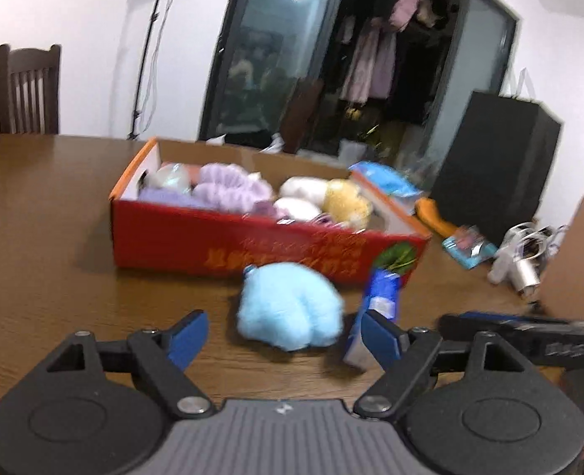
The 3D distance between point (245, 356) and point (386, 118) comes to 356.8 centimeters.
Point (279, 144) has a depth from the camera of 167.7 centimeters.
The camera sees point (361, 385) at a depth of 21.8 centimeters.
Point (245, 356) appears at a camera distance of 21.7 centimeters.
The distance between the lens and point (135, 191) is 28.2 centimeters.
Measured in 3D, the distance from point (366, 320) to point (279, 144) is 164.1 centimeters.
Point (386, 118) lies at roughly 327.6 centimeters from the camera.
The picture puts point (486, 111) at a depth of 54.8 centimeters.
